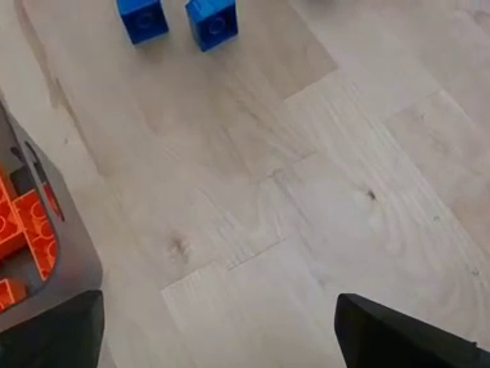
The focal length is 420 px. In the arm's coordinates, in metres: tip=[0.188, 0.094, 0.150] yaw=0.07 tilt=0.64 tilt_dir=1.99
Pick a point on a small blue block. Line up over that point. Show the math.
Small blue block: at (214, 19)
Where the gripper would land: (267, 324)
Gap right in the image ≈ -0.029 m
Gap up in the image ≈ 0.218 m
Image right, in the arm's axes = (cos(yaw), sin(yaw)) = (cos(0.07), sin(0.07)) = (0.998, 0.070)
Image up, in the arm's axes = (-sin(yaw), cos(yaw)) = (-0.070, 0.998)
Move = gap right × image right + gap up × image up = -0.029 × (0.998, 0.070) + 0.218 × (-0.070, 0.998) = (-0.044, 0.216) m
New position = tip + move = (0.188, 0.094) + (-0.044, 0.216) = (0.144, 0.310) m
Length of the move = √((-0.044)² + 0.216²) = 0.220 m
Lined up before the move (within 0.02 m)? 0.220 ≥ 0.02, so no
